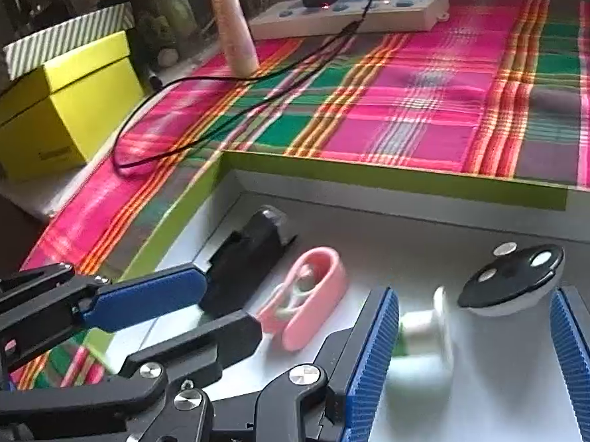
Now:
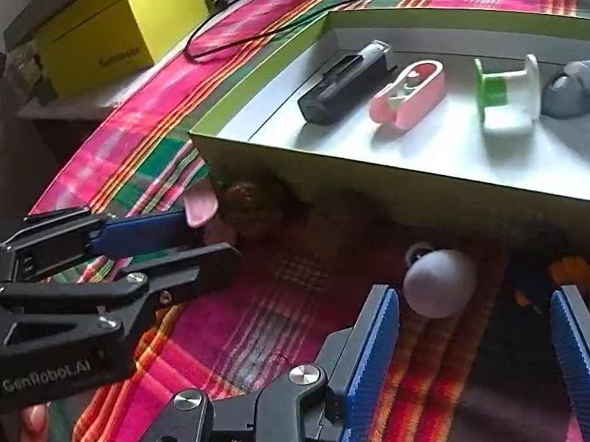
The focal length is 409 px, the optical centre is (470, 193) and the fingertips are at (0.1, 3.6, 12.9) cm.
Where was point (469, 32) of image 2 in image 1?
[381, 192]
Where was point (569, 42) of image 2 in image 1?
[506, 209]
